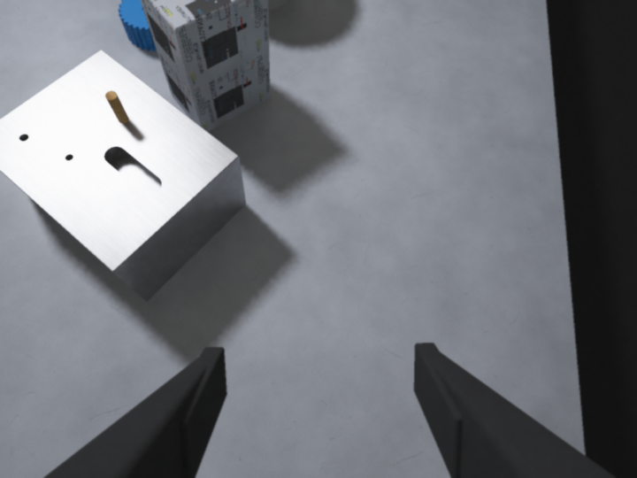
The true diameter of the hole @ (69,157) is 0.2 inches.
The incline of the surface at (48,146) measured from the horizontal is 0°.
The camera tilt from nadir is 23°.
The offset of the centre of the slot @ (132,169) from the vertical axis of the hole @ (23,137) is 2.6 inches.
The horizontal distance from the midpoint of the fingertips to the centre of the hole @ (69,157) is 7.2 inches.
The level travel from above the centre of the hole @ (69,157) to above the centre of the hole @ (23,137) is 1.2 inches.
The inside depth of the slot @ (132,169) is 0.4 inches.
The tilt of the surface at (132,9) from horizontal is 0°.
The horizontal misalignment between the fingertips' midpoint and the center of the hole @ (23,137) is 8.3 inches.
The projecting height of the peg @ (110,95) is 0.8 inches.
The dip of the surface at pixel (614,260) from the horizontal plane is 90°.
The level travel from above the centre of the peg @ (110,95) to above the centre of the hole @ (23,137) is 2.2 inches.
